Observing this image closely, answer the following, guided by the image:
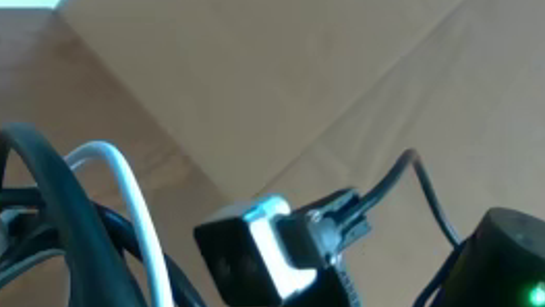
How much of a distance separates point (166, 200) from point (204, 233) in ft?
1.849

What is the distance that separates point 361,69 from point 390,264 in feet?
0.841

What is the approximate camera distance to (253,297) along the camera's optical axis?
27.8 centimetres

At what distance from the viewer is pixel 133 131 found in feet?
2.979

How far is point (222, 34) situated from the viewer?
93.2cm

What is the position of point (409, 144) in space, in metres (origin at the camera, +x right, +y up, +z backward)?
(0.166, 0.011, -0.895)

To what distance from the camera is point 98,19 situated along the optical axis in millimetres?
979

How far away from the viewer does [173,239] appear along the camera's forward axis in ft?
2.571

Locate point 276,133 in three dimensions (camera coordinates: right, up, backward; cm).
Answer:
(0.1, 2.7, -93.6)

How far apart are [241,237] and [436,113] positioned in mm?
649

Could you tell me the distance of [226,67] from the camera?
93.9 cm

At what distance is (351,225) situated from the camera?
0.307 meters

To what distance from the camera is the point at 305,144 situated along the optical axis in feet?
3.046

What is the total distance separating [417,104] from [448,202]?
12.8 centimetres

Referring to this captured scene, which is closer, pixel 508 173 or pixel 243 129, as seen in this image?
pixel 508 173

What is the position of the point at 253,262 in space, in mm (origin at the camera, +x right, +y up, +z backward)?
(-8, -43, -271)

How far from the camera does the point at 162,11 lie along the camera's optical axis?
3.116ft

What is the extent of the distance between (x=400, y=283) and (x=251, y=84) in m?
0.328

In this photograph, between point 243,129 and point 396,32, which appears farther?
point 243,129

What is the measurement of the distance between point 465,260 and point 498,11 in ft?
1.990
